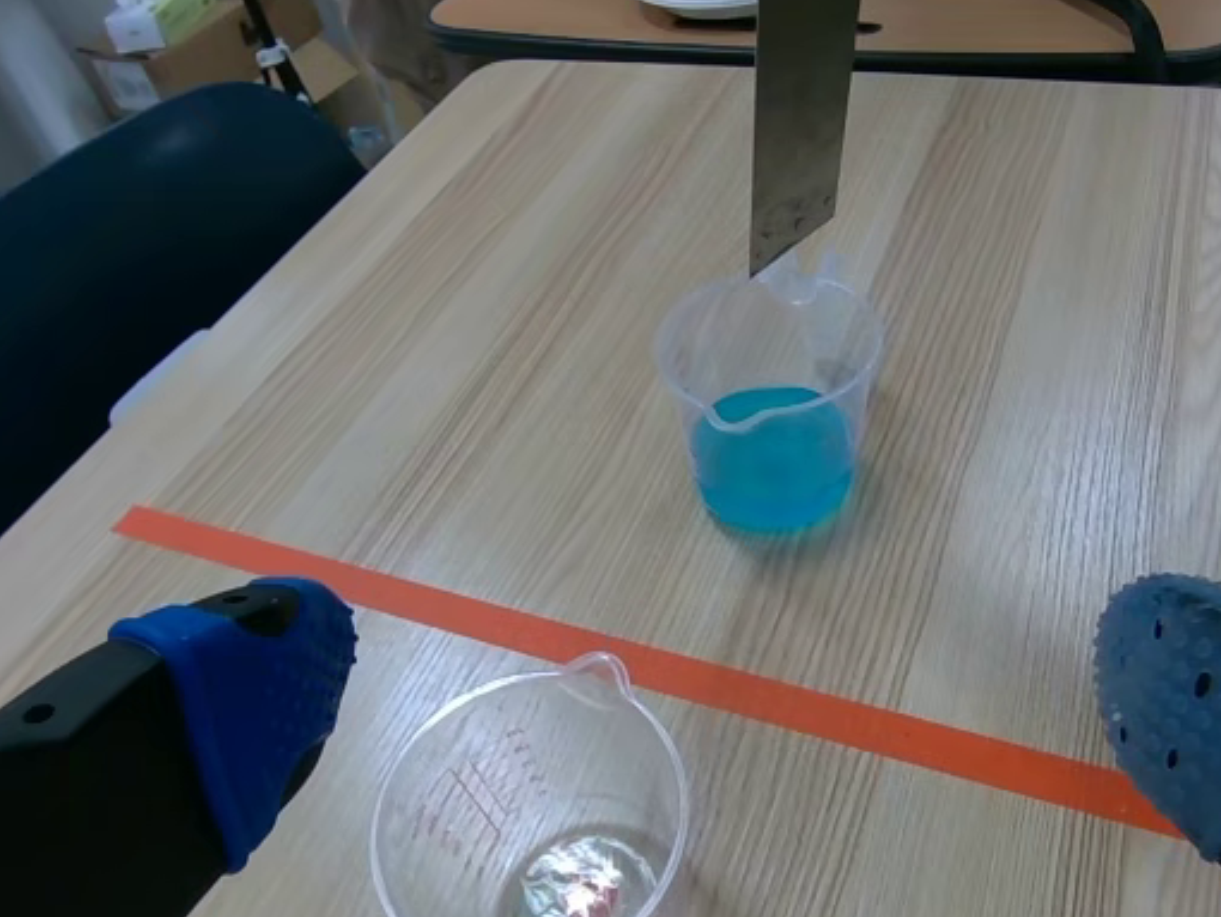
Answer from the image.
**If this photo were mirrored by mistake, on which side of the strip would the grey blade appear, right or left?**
right

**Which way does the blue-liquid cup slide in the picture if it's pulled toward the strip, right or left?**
right

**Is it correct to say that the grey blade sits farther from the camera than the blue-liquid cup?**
no

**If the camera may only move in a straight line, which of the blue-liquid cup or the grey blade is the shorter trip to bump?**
the grey blade

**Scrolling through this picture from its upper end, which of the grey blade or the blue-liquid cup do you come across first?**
the grey blade

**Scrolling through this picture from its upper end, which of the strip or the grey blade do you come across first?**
the grey blade

